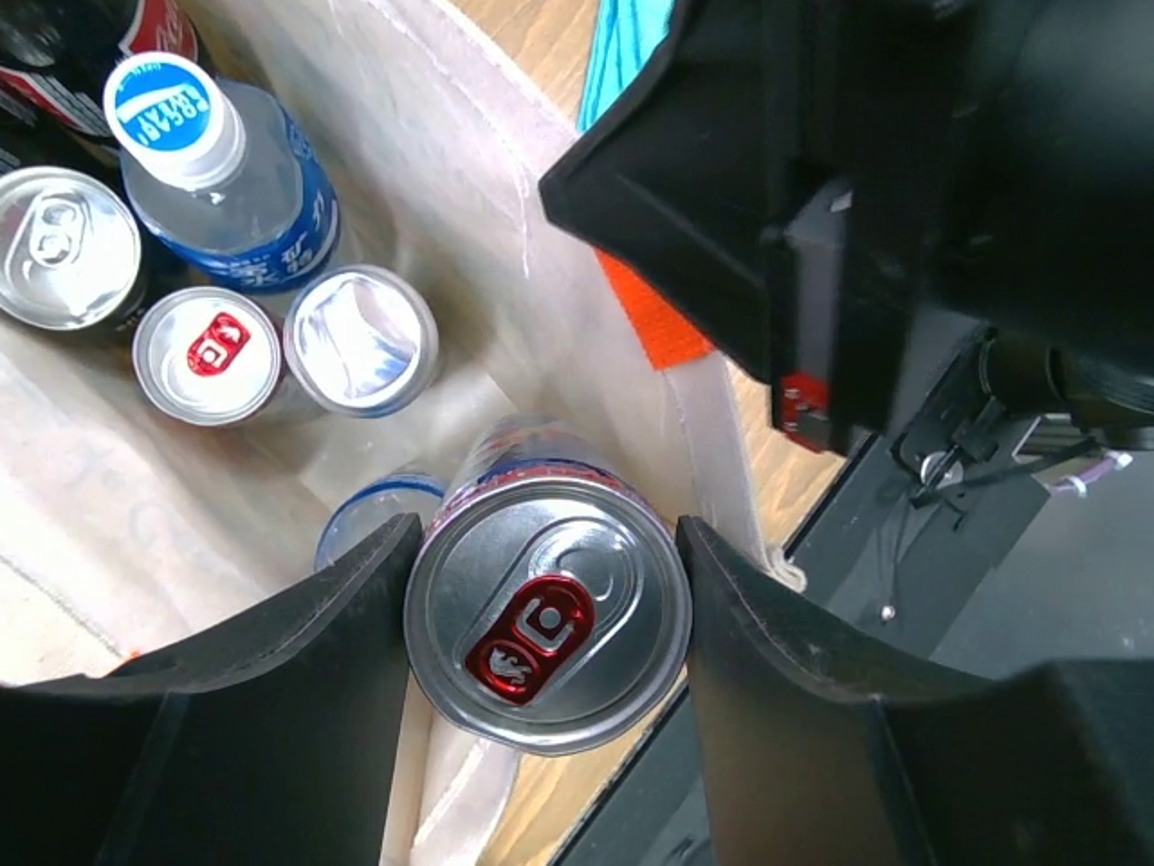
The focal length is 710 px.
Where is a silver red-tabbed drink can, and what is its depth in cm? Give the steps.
Pixel: (547, 603)
Edge pixels: (435, 705), (641, 499)
Span in the image = √((641 − 435)² + (705 − 499)²) = 291 px
Actual span ≈ 5.1 cm
Distance = focal length × actual span / span in the image = 710 × 5.1 / 291 = 12.4 cm
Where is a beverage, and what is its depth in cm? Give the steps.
Pixel: (357, 329)
Edge pixels: (308, 289), (415, 396)
Span in the image = √((415 − 308)² + (396 − 289)²) = 151 px
Actual span ≈ 5.4 cm
Distance = focal length × actual span / span in the image = 710 × 5.4 / 151 = 25.4 cm
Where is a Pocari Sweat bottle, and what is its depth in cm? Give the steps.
Pixel: (226, 181)
Edge pixels: (154, 234), (282, 106)
Span in the image = √((282 − 154)² + (234 − 106)²) = 181 px
Actual span ≈ 5.9 cm
Distance = focal length × actual span / span in the image = 710 × 5.9 / 181 = 23.1 cm
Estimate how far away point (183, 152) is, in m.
0.190
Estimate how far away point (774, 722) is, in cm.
7.3
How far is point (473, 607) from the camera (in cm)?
12.3
